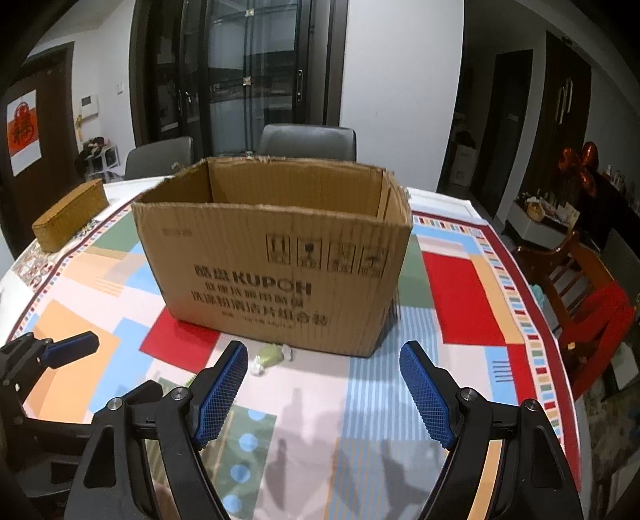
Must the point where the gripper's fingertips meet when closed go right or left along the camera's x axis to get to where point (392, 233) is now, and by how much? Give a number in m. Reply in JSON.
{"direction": "right", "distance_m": 0.041}

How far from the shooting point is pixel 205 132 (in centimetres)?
132.9

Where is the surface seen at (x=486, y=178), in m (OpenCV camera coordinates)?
(2.062, -1.230, 2.451)

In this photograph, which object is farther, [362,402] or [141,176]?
[141,176]

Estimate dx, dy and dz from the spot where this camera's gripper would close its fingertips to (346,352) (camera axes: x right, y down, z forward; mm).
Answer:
(22, 40, 108)

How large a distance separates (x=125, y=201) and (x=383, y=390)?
2.654 feet

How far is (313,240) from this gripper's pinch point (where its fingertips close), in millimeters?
65

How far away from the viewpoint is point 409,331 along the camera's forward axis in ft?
0.885

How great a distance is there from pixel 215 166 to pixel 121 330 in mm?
249

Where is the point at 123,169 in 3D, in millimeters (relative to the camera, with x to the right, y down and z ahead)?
(-1684, -895, 1416)

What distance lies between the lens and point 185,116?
1.290m

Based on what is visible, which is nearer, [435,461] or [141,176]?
[435,461]

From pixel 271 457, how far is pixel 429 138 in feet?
4.593

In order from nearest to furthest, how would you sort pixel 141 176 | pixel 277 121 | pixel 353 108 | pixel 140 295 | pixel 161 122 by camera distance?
pixel 140 295
pixel 141 176
pixel 353 108
pixel 277 121
pixel 161 122

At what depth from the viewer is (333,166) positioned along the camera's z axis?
0.262 metres

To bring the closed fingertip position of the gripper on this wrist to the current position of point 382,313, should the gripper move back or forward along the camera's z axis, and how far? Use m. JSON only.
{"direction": "forward", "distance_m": 0.063}

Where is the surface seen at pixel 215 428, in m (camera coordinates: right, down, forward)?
(-0.040, 0.057, 0.072)

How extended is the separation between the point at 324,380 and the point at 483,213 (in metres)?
2.904

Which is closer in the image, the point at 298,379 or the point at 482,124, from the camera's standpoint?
the point at 298,379

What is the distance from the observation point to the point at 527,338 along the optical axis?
25.4 centimetres

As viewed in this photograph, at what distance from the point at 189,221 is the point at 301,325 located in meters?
0.129

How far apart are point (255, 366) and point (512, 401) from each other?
290mm

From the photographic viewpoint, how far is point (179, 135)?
139.5 centimetres

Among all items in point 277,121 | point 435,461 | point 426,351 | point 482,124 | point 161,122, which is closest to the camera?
point 435,461

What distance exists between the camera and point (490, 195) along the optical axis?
234.5 centimetres

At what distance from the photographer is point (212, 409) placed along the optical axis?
2.89 inches

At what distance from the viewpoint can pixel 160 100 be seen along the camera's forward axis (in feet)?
4.262
